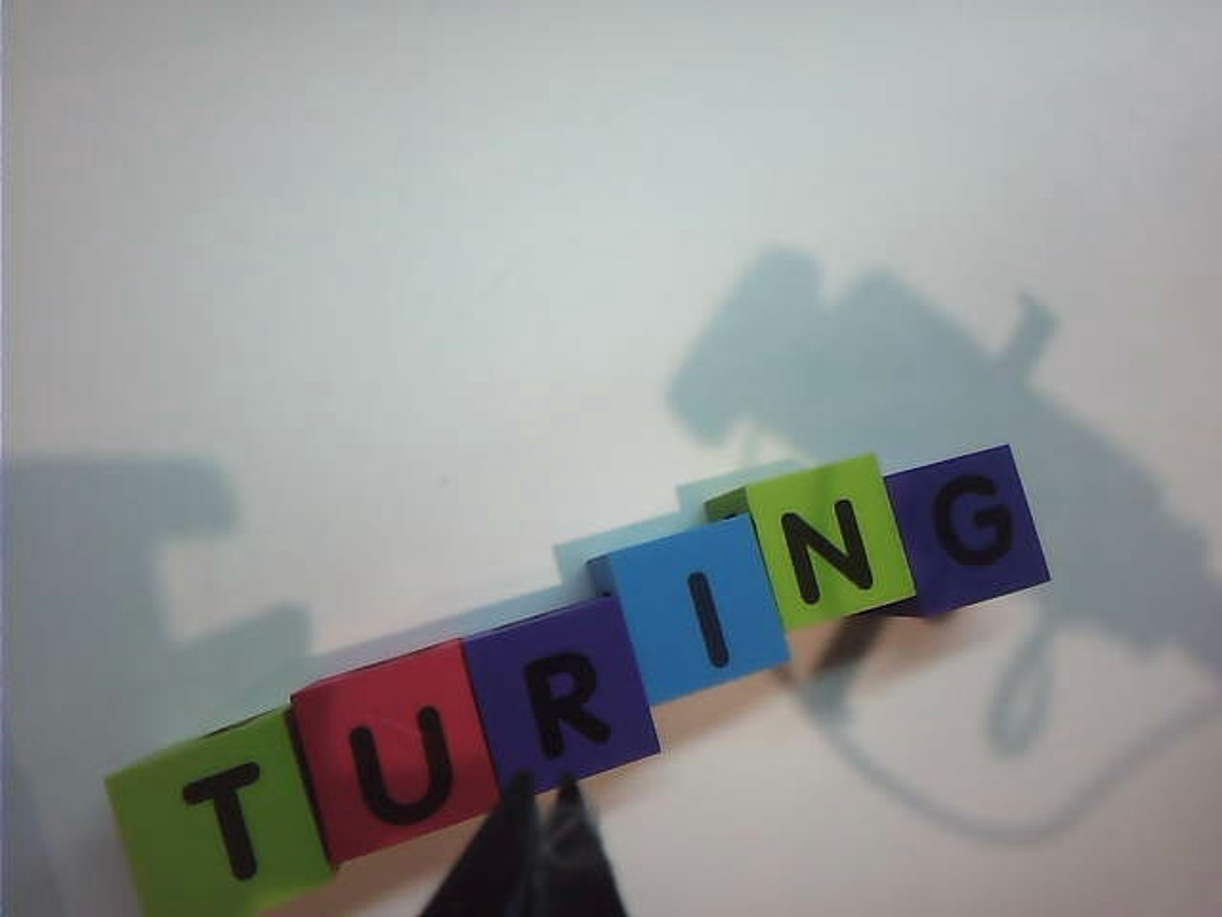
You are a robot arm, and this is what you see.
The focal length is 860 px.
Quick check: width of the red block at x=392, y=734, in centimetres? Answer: approx. 5.0 cm
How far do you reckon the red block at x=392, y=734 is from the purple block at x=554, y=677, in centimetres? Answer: approx. 5.0 cm
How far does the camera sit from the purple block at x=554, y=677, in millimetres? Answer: approx. 268 mm
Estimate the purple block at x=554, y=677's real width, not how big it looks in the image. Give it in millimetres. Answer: approx. 50 mm
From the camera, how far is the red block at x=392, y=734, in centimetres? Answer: approx. 25.8 cm
